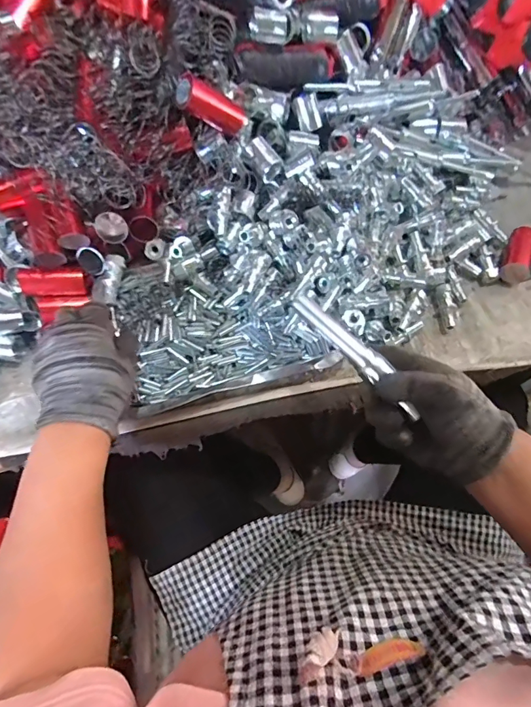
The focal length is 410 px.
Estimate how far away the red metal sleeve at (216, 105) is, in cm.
39.9
